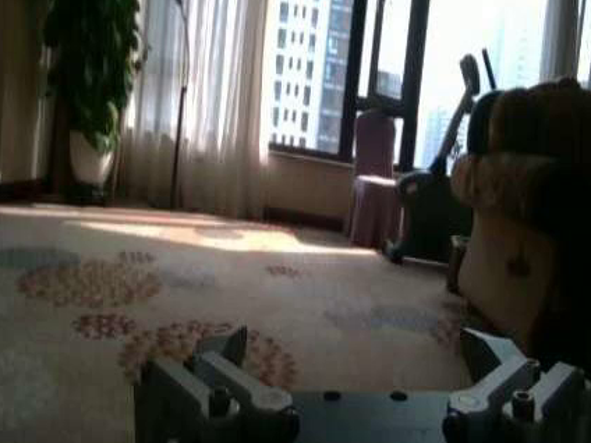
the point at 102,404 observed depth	1.2 m
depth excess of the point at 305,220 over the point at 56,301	2.4 m
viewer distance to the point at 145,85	4.1 m
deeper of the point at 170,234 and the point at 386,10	the point at 386,10
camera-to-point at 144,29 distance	4.0 m
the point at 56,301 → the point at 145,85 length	2.6 m
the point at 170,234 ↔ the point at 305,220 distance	1.4 m
